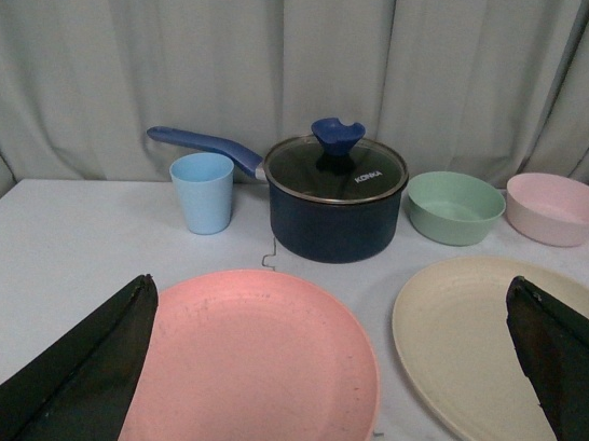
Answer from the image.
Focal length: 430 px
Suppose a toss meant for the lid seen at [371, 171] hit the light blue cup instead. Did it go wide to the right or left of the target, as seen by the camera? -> left
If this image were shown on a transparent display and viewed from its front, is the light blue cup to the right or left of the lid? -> left
